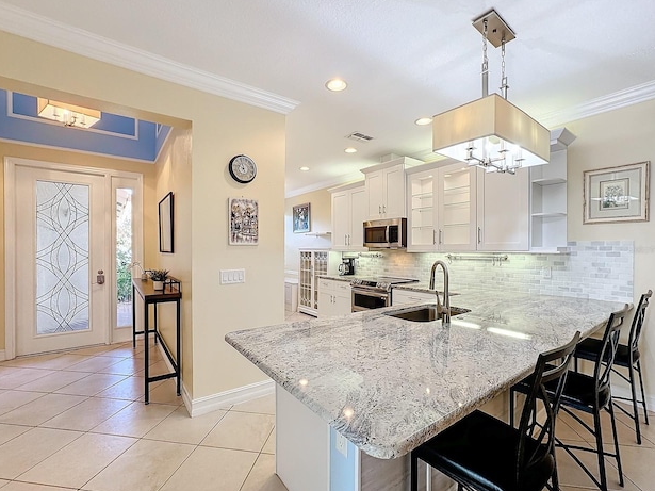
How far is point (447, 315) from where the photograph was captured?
1.94 m

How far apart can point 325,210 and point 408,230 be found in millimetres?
2364

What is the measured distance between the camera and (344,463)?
4.10 ft

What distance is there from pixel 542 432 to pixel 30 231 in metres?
5.03

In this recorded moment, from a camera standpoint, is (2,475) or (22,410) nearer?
(2,475)

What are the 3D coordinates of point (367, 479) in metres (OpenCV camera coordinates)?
(0.15, 0.90, 1.22)

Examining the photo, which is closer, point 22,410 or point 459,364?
point 459,364

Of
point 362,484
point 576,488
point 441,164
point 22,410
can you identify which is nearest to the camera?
point 362,484

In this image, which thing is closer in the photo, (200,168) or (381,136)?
(200,168)

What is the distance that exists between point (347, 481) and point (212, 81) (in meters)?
2.71

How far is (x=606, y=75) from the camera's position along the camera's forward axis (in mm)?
2429

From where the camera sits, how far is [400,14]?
184cm

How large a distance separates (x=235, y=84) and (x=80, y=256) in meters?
3.11

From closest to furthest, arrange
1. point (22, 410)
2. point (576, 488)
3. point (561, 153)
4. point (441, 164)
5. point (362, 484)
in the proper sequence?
1. point (362, 484)
2. point (576, 488)
3. point (22, 410)
4. point (561, 153)
5. point (441, 164)

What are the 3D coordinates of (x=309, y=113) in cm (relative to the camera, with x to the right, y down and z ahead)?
(-18, -127, 313)

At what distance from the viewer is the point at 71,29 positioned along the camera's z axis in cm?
197

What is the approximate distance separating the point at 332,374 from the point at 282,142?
2.31 metres

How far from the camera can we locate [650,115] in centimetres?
262

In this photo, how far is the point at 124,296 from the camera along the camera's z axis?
4.38 meters

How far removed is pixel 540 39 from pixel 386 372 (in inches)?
88.2

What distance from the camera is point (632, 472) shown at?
1.88 meters

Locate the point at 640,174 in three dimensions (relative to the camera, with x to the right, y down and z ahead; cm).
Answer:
(255, -58, 263)

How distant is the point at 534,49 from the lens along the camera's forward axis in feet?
6.98
